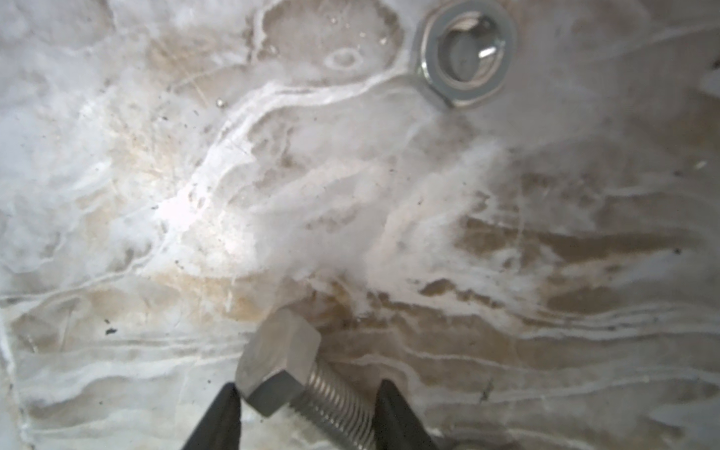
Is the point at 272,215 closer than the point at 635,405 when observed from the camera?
Yes

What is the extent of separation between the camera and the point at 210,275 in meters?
0.10

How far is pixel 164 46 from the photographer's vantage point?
3.07 inches

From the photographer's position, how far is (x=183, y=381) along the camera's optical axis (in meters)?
0.10

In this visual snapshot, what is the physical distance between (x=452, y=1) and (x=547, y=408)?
118 millimetres

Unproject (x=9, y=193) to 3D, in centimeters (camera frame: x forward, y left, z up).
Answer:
(8.2, 10.2, 0.9)

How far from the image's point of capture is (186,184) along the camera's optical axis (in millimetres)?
88

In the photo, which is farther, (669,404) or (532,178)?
(669,404)

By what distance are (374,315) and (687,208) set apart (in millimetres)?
90

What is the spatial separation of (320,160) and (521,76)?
2.17 inches

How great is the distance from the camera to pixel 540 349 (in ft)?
0.38

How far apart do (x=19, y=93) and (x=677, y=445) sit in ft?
0.74

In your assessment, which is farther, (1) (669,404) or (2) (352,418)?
(1) (669,404)

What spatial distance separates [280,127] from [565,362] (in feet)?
0.36

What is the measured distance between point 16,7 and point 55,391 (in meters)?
0.11

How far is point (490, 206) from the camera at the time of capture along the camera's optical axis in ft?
0.33

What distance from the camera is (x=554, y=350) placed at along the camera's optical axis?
0.12 metres

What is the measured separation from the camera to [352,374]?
11.0cm

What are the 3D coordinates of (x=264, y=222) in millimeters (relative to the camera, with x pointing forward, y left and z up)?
(93, 28, 1)

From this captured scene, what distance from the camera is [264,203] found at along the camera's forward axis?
0.09 metres

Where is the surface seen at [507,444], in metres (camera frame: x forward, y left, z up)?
(0.123, -0.047, -0.068)
